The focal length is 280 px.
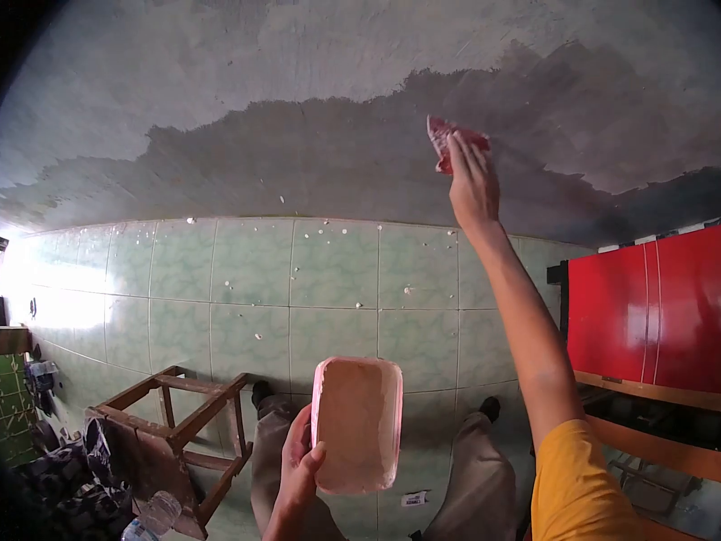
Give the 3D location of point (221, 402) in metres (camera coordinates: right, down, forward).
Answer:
(-0.388, 0.349, 0.626)

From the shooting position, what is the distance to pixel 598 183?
0.473 meters

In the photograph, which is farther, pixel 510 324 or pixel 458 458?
pixel 458 458

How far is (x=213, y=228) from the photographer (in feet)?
2.950

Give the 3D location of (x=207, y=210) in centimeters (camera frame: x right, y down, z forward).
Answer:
(-54.3, -21.3, 85.9)

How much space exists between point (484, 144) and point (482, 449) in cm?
75.1

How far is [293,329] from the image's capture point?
0.887m

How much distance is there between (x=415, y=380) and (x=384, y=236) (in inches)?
20.31

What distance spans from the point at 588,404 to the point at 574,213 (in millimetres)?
811

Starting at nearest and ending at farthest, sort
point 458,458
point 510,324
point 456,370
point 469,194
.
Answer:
point 510,324, point 469,194, point 458,458, point 456,370

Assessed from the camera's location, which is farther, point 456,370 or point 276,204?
point 456,370

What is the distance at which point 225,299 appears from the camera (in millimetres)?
875

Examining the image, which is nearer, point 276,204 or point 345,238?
point 276,204

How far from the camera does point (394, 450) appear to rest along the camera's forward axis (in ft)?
1.009

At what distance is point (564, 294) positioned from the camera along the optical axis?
0.861m

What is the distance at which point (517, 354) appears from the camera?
12.00 inches

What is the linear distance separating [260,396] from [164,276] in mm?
565

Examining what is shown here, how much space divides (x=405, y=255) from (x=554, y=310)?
0.723 m

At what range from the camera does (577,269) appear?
78.6 cm

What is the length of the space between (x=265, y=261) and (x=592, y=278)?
3.701 ft

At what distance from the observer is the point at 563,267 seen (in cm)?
87.4

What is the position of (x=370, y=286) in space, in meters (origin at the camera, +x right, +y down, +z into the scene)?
(0.033, 0.053, 0.926)

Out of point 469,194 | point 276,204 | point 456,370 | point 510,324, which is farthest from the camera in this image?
point 456,370
